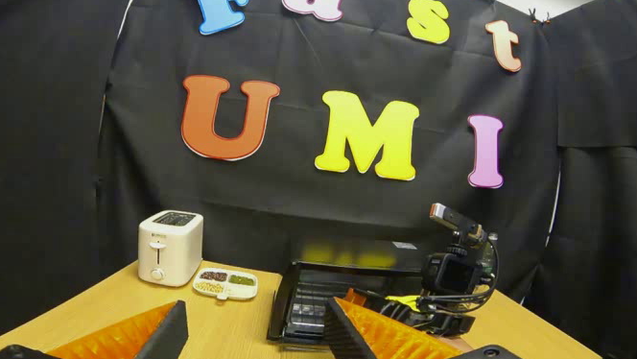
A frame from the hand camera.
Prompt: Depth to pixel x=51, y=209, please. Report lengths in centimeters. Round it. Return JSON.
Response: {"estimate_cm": 60}

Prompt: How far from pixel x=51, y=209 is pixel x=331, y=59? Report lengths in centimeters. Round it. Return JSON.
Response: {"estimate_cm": 100}

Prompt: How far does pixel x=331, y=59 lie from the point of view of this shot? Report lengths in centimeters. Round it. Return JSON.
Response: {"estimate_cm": 92}

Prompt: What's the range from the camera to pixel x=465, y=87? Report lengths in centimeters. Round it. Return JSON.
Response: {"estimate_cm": 96}

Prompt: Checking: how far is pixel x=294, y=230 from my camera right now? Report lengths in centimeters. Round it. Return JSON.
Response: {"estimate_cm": 90}

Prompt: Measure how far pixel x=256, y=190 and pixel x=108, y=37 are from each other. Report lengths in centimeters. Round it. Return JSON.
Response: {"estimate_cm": 74}

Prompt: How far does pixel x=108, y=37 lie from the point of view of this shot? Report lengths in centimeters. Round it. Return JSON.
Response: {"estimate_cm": 69}

